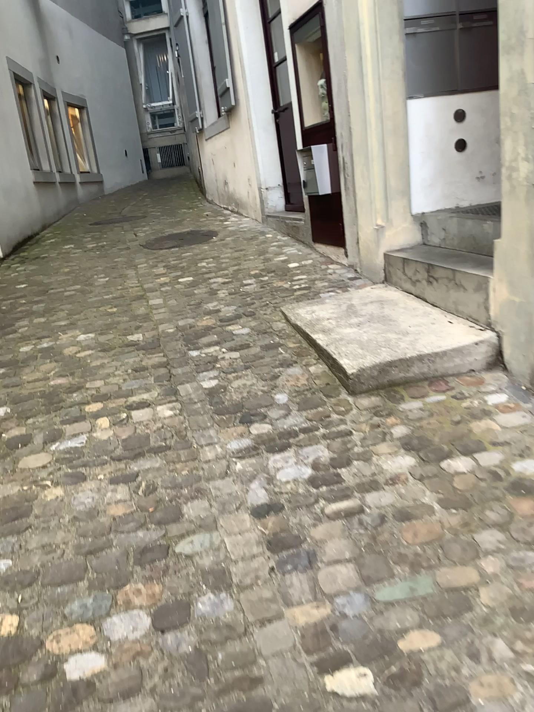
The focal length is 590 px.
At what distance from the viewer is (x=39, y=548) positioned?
5.74 ft

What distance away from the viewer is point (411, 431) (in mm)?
2133

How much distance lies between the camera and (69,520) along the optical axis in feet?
6.10

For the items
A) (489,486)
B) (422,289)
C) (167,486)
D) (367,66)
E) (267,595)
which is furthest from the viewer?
(367,66)

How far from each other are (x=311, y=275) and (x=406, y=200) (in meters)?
0.77

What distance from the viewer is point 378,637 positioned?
55.2 inches

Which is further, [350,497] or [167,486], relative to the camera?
[167,486]

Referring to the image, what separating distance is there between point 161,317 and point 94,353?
0.53m

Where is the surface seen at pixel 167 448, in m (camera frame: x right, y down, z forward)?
(-0.37, 0.37, 2.19)

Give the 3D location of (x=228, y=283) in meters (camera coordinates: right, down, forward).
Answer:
(-0.25, -0.43, 3.96)

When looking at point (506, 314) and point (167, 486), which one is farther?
point (506, 314)

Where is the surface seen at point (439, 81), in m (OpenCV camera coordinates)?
(0.96, -1.49, 3.30)

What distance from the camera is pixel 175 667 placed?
4.49 ft

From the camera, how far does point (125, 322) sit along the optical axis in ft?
11.5

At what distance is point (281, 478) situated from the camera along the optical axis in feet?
6.47

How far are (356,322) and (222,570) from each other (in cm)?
153

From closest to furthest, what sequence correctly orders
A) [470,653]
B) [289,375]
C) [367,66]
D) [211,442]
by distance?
[470,653] < [211,442] < [289,375] < [367,66]

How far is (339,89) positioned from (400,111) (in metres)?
0.37

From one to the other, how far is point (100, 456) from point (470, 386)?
145 cm

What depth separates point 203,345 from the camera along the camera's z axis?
3.01 meters

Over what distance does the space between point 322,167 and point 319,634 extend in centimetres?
320

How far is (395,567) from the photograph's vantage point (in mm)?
1587

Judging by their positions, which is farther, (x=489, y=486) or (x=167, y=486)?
(x=167, y=486)
